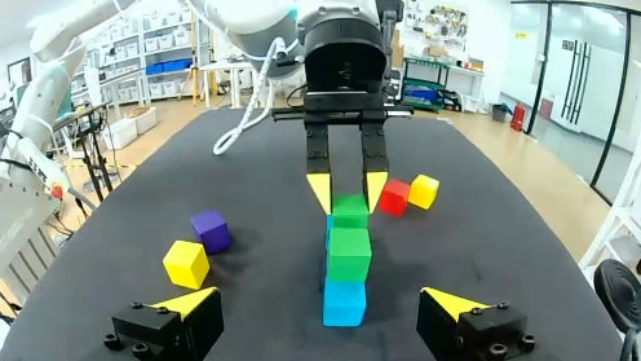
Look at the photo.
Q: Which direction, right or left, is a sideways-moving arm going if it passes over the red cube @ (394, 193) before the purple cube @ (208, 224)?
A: left
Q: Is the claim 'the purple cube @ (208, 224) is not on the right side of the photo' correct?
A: yes
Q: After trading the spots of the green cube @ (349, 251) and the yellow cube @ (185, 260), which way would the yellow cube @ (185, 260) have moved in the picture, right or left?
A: right
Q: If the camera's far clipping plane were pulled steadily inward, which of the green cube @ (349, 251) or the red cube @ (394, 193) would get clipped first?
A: the red cube
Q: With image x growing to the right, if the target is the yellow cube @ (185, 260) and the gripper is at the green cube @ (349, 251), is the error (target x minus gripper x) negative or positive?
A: negative
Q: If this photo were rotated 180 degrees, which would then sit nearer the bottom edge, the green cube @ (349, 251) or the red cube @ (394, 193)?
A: the red cube
